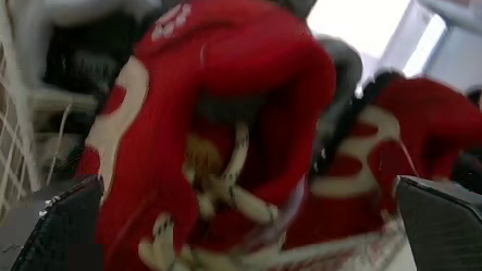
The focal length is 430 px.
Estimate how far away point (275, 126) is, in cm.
15.2
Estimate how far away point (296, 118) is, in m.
0.15
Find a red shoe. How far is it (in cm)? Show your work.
Position in the image: (221, 47)
Endpoints: (82, 161), (291, 222)
Apparent size = sqrt((291 - 82)**2 + (222 - 161)**2) = 218 px
Real size ~ 7.2 cm
Depth = focal length * real size / apparent size = 430 * 7.2 / 218 = 14.2 cm
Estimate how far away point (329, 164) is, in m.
0.27
